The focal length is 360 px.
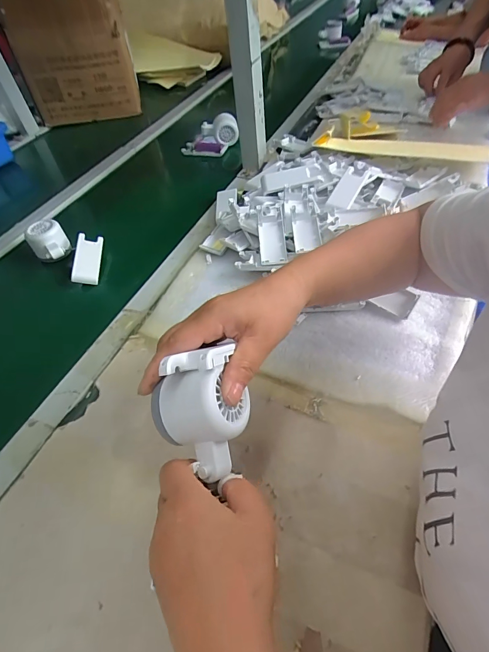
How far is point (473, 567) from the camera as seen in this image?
186mm

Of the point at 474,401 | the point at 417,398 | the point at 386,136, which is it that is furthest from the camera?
the point at 386,136

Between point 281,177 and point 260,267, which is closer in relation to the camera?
point 260,267

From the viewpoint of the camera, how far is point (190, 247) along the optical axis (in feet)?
1.983

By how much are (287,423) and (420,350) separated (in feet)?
0.614

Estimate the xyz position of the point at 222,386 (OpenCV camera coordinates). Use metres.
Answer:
(-0.015, 0.042, 0.249)

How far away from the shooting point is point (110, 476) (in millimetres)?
376

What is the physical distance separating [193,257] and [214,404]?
36.5 centimetres

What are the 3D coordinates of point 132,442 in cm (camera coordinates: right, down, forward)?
(-12.5, 13.0, 40.0)

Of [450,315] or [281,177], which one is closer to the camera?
[450,315]

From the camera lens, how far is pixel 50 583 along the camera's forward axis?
32.2 cm

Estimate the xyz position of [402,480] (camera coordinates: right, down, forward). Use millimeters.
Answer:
(154, 150, 348)

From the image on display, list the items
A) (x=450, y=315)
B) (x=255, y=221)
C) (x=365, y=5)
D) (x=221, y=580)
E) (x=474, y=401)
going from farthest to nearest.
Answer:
(x=365, y=5) → (x=255, y=221) → (x=450, y=315) → (x=474, y=401) → (x=221, y=580)

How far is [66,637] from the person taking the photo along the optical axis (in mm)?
297

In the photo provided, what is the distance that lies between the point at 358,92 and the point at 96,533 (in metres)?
1.024

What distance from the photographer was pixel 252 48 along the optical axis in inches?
23.25

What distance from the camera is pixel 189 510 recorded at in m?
0.213

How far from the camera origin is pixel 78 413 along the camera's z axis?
1.392ft

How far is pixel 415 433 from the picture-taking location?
37.5 cm

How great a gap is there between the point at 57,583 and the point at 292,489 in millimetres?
229

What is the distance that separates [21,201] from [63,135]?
0.780 ft

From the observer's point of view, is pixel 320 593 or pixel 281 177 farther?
pixel 281 177

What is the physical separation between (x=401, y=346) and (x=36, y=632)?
0.455 metres
